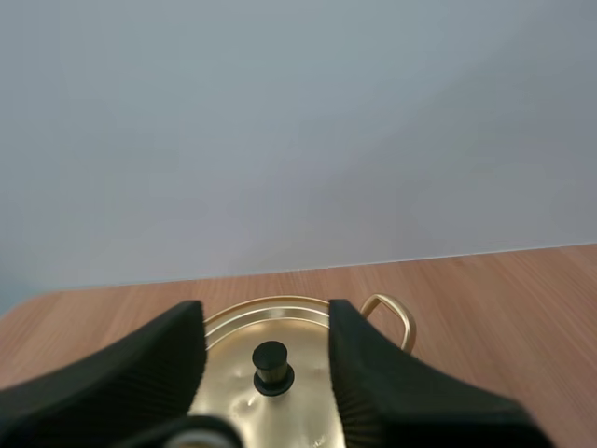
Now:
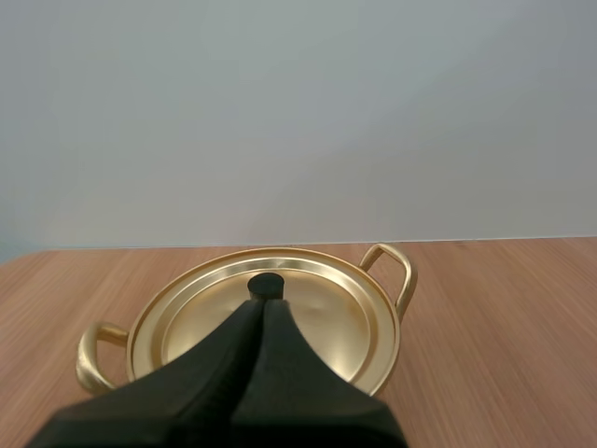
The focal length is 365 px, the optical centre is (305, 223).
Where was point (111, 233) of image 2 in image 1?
[113, 272]
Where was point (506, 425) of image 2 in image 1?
out of view
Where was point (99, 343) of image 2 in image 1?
hidden
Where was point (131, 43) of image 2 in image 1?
[116, 93]
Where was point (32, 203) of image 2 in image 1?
[32, 250]
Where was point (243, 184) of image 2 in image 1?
[240, 218]
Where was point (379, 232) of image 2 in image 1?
[377, 252]
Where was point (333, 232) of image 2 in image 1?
[332, 257]
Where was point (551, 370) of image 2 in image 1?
[550, 401]
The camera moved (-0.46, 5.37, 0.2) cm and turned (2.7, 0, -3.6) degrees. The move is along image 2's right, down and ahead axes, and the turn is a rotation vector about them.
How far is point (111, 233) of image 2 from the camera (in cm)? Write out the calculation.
Same point in image 1: (113, 272)
Lens distortion: small
Corrected for the turn = (113, 272) rotated by (-2.7, 0, 3.6) degrees = (108, 277)
Disparity in y = 277 - 233 = 44 px
Pixels from centre = 277 - 223 = 54 px
Depth = (focal length * move down - pixels from centre * move ahead) / disparity = (365 * 5.37 - 54 * 0.2) / 44 = (1960.05 - 10.8) / 44 = 1949.25 / 44 = 44.3 cm
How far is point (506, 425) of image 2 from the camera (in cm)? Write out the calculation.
Same point in image 1: out of view, so can't triangulate
Estimated depth ≈ 23.9 cm
